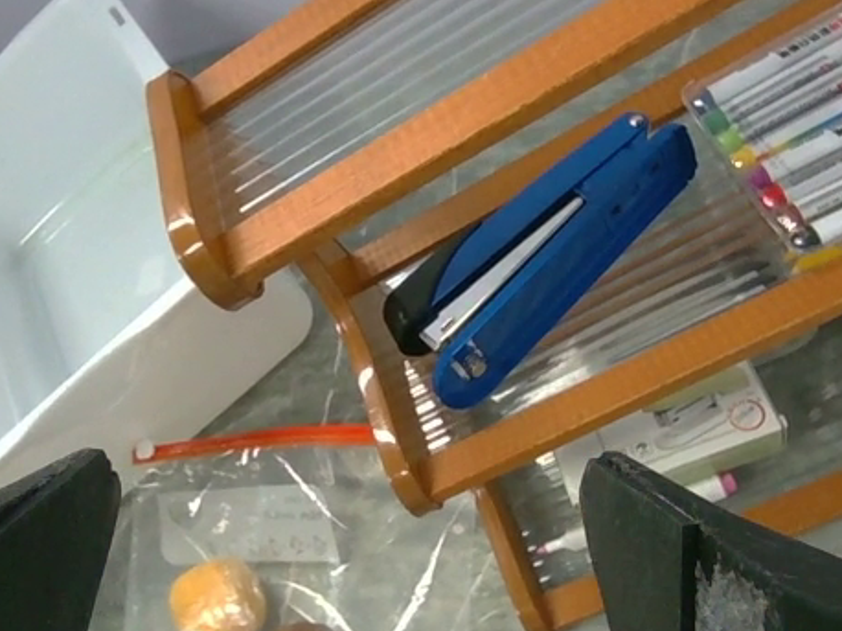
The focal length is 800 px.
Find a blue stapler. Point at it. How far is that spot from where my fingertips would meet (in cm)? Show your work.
Where the fingertips would meet: pixel (345, 472), depth ≈ 14.9 cm
Blue stapler: pixel (495, 287), depth ≈ 35.1 cm
Forward = object depth - fingertip depth = 35.1 - 14.9 = 20.2 cm
Right of the fingertips ≈ 5.8 cm
Down from the fingertips ≈ -5.5 cm
Distance = sqrt(forward^2 + right^2 + down^2) = sqrt(20.2^2 + 5.8^2 + (-5.5)^2) = 21.7 cm
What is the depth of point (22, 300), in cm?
79.9
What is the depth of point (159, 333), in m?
0.50
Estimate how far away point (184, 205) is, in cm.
25.6
